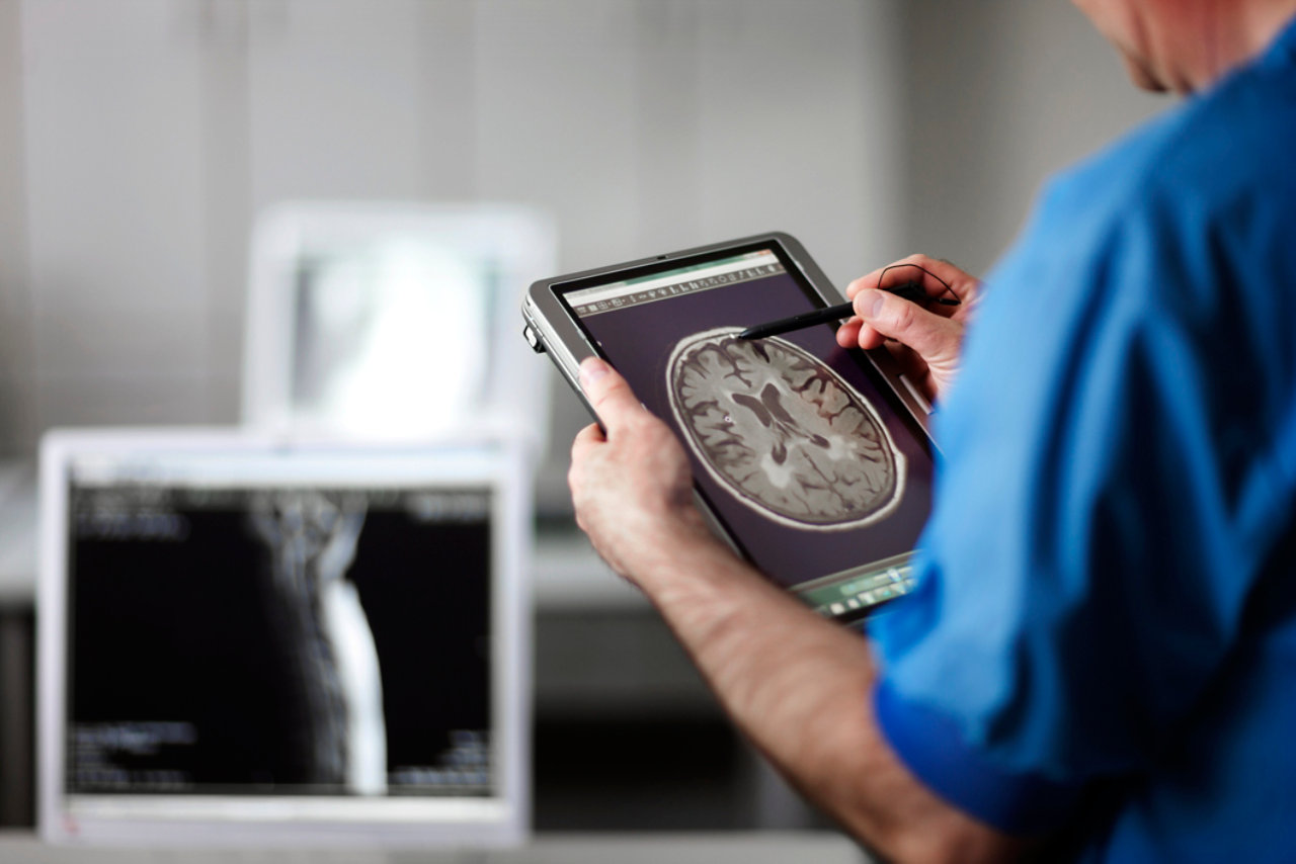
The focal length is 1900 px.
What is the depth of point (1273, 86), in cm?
88.7
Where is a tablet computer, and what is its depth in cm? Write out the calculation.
Position in the image: (763, 408)
Edge pixels: (616, 264), (911, 579)
Size in the image = √((911 - 616)² + (579 - 264)²) = 432 px
Physical size ≈ 26.7 cm
Depth = focal length · physical size / size in the image = 1900 · 26.7 / 432 = 117.4 cm
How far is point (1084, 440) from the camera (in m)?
0.854
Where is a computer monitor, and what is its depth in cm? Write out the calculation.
Position in the image: (280, 641)
Edge pixels: (39, 622), (525, 665)
Size in the image = √((525 - 39)² + (665 - 622)²) = 488 px
Physical size ≈ 38.3 cm
Depth = focal length · physical size / size in the image = 1900 · 38.3 / 488 = 149.1 cm
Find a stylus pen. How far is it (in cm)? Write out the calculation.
Position in the image: (836, 314)
Edge pixels: (737, 334), (956, 298)
Size in the image = √((956 - 737)² + (334 - 298)²) = 222 px
Physical size ≈ 14.2 cm
Depth = focal length · physical size / size in the image = 1900 · 14.2 / 222 = 121.5 cm
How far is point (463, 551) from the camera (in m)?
1.501
